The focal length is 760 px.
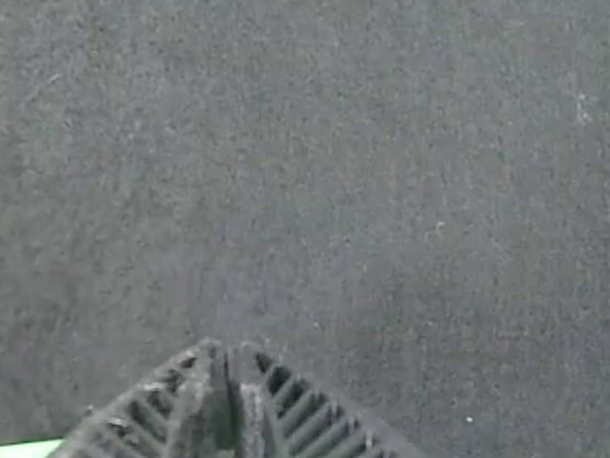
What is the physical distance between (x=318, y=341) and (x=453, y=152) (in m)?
0.058

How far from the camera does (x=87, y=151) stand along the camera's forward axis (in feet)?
0.586

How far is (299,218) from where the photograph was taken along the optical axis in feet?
0.594

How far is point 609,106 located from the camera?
19.6cm

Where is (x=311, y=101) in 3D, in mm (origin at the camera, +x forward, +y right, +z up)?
(188, 2, 31)

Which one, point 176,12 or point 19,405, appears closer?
point 19,405

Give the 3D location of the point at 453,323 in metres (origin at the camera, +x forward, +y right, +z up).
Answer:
(0.180, 0.035, -0.022)

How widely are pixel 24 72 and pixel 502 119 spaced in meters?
0.117

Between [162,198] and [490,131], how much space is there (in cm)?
8.2

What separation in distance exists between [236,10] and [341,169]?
47 millimetres

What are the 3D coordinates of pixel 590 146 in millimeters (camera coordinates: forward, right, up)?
(193, 71, 21)

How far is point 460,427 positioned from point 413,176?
0.061 meters

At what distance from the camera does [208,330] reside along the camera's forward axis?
17.3 centimetres

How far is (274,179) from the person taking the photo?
18.2cm

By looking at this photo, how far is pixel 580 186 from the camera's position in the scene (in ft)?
0.626

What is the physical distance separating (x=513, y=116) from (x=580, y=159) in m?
0.020

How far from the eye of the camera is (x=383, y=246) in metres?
0.182

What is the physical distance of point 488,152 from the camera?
19.0 cm

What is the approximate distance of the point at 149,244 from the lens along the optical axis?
0.576 feet

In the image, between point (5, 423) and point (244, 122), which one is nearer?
point (5, 423)
